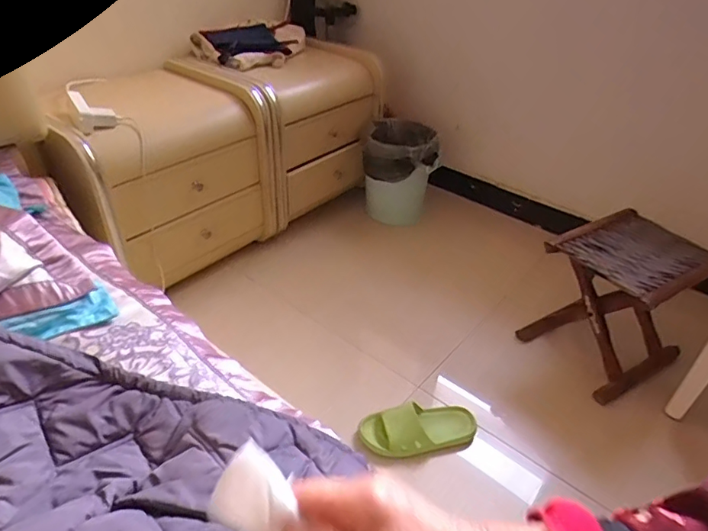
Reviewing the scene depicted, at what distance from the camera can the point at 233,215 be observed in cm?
134.1

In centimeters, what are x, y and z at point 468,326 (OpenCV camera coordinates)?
(46.6, 24.6, 204.9)

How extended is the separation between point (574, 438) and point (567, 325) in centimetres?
31.1

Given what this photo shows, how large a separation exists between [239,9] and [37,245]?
1397 millimetres

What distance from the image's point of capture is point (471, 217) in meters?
1.726

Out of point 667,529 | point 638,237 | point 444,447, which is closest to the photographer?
point 667,529

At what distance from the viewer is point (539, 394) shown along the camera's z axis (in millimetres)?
1257

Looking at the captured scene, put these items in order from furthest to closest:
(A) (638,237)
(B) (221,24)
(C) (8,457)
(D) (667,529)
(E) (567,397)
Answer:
(B) (221,24), (E) (567,397), (A) (638,237), (C) (8,457), (D) (667,529)

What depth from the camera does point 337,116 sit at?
1.516 metres

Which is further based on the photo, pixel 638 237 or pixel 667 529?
pixel 638 237

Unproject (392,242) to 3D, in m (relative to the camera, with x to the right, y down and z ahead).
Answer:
(0.140, -0.082, 1.834)

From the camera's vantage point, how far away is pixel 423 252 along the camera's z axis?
1.834 meters

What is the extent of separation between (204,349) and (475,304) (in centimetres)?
141.8

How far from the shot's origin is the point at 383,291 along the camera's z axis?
2.010m

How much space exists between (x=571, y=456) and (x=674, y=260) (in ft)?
1.800

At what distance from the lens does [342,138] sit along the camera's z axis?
155.8 centimetres

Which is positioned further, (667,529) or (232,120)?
(232,120)

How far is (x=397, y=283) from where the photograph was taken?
1.965 meters

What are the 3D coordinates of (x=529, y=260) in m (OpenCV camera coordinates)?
(0.592, -0.017, 1.707)

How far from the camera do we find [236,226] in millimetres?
1358

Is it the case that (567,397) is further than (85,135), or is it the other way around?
(567,397)

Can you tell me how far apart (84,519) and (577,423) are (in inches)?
45.80

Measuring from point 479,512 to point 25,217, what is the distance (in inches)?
35.19
